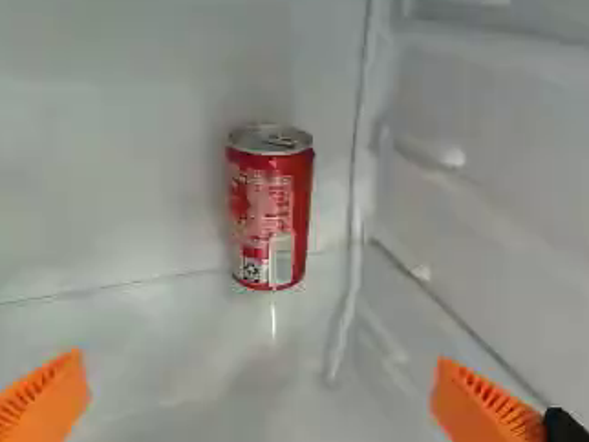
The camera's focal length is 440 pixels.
The red can at (269, 157) sits 25.9 cm from the camera.
At its longest, the red can at (269, 157) measures roughly 11.0 cm.
The real-world width of the red can at (269, 157) is close to 5.2 cm.
